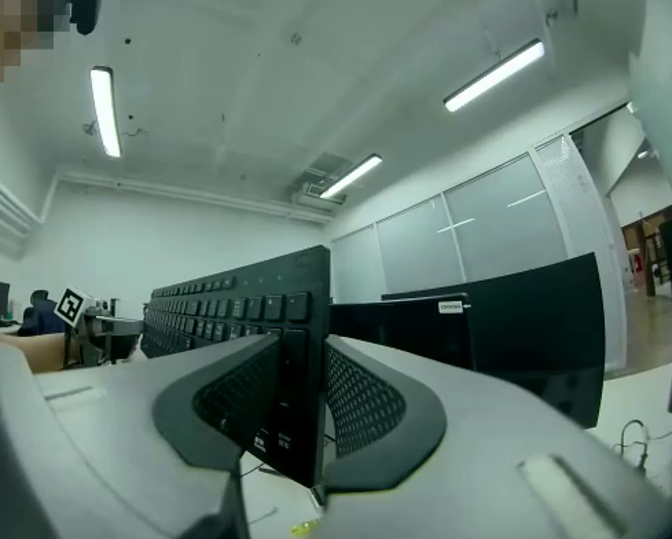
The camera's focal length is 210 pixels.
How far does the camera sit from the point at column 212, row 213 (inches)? It's roughly 116.5 inches from the lens.
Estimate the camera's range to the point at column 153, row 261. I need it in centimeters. About 228.9 centimeters.
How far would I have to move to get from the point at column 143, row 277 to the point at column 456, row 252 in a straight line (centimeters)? approx 414.0 centimeters
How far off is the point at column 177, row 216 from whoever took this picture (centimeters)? The point at column 177, row 216 sits about 258.3 centimeters away.
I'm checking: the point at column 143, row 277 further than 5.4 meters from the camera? No
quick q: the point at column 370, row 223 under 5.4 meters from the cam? Yes
